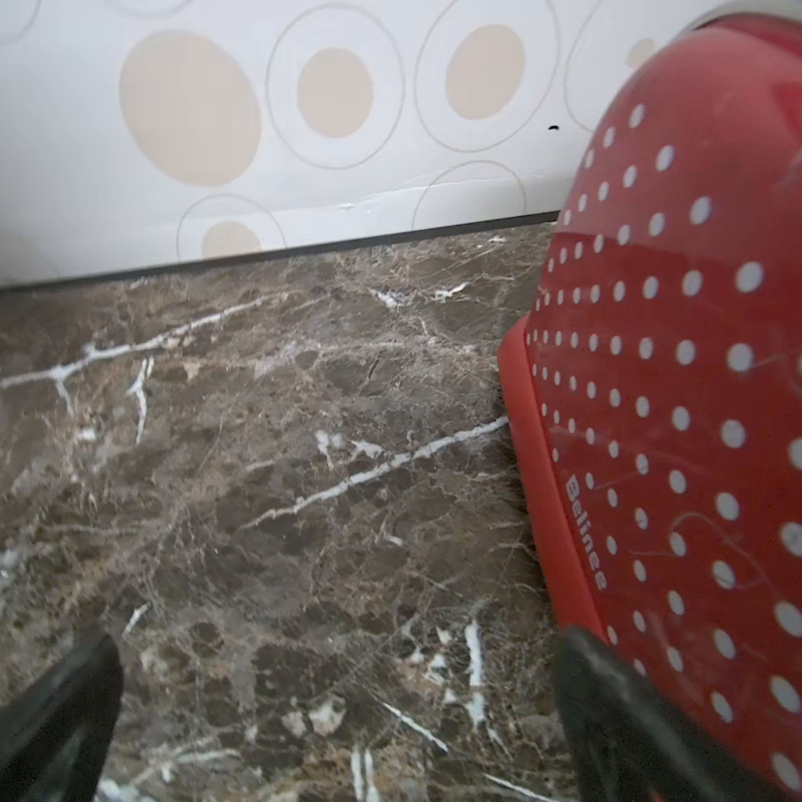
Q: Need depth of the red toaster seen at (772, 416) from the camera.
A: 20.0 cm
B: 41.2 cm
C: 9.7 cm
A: C
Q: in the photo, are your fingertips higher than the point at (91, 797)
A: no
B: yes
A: B
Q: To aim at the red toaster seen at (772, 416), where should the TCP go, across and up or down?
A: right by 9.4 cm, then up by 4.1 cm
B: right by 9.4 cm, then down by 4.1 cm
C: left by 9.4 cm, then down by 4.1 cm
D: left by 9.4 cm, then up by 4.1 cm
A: A
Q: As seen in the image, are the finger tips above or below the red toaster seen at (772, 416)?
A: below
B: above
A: A
